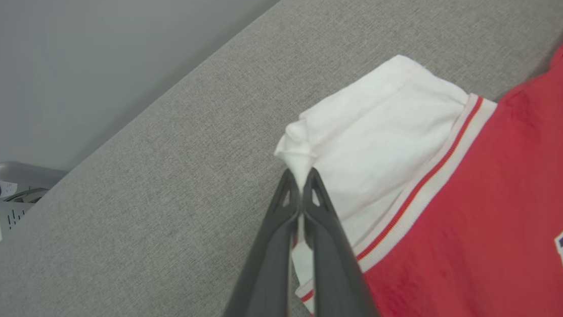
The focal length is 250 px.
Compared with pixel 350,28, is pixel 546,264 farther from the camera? no
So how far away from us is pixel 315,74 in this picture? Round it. 20 cm
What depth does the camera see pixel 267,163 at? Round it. 18 cm
